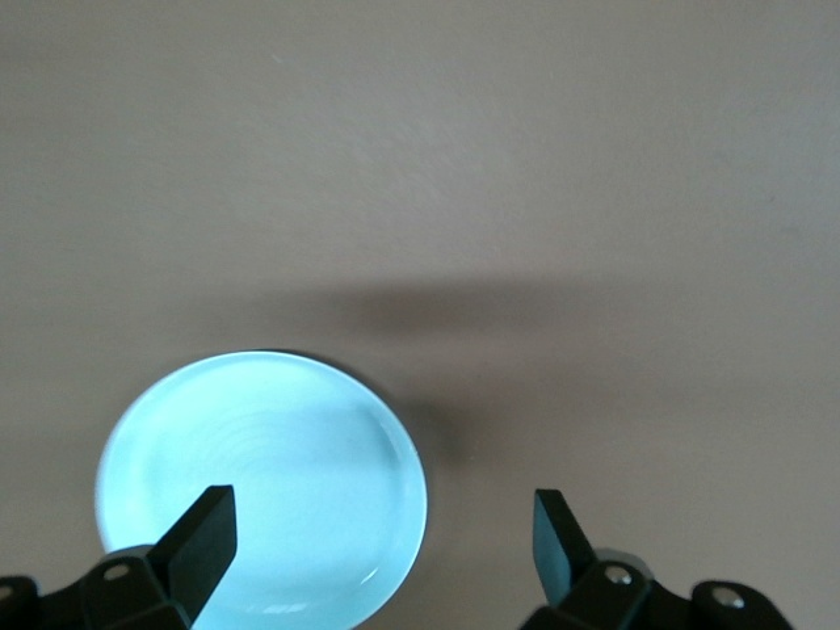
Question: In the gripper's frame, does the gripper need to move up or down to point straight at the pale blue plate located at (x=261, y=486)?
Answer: In the gripper's own frame, pointing straight at the pale blue plate located at (x=261, y=486) requires the gripper to move down.

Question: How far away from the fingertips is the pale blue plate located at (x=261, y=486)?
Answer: The straight-line distance between the gripper tips and the pale blue plate located at (x=261, y=486) is 169 mm.

